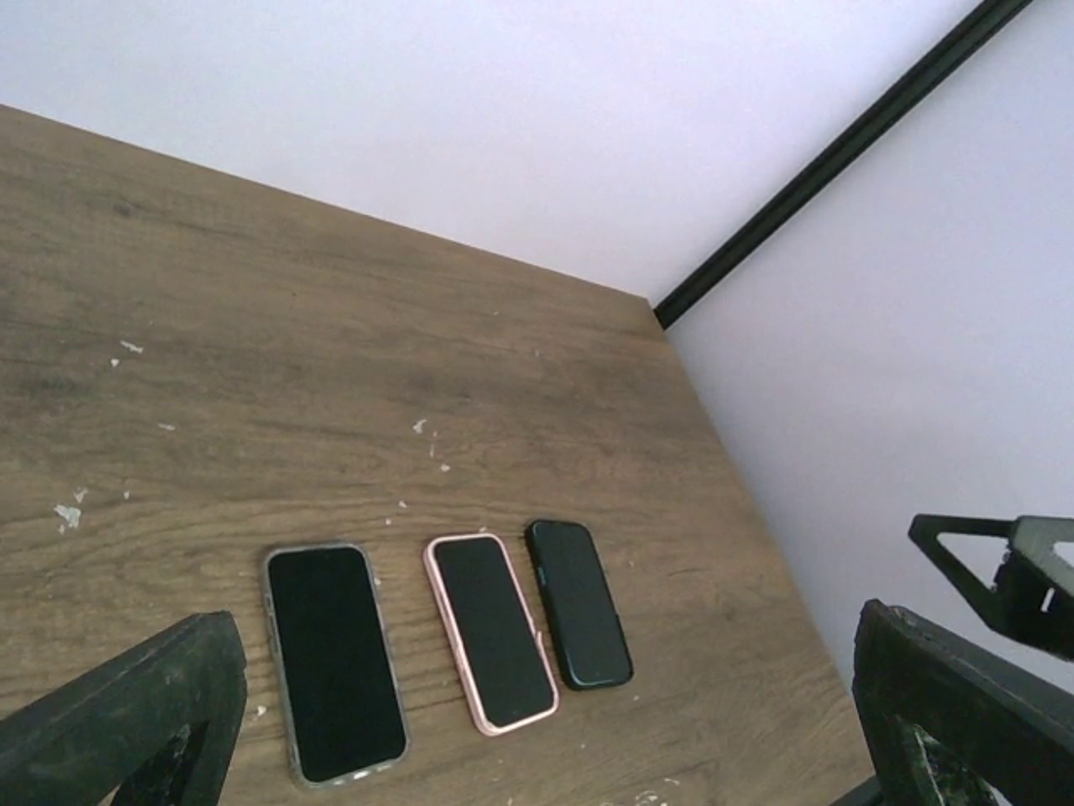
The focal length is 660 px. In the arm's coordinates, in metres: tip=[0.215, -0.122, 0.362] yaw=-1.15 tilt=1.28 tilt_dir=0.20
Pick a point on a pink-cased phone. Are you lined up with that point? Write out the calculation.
Pink-cased phone: pixel (472, 689)
Going straight down, the gripper lands: below the picture
Gap right in the picture ≈ 0.180 m
Gap up in the picture ≈ 0.144 m
Picture right, in the arm's axes = (cos(yaw), sin(yaw)) = (cos(-1.15), sin(-1.15)) = (0.408, -0.913)
Picture up, in the arm's axes = (-sin(yaw), cos(yaw)) = (0.913, 0.408)
Move = gap right × picture right + gap up × picture up = 0.180 × (0.408, -0.913) + 0.144 × (0.913, 0.408) = (0.205, -0.106) m
New position = tip + move = (0.215, -0.122) + (0.205, -0.106) = (0.420, -0.228) m
Distance to move = √(0.205² + (-0.106)²) = 0.231 m
Lined up (within 0.02 m)? 0.231 ≥ 0.02, so no
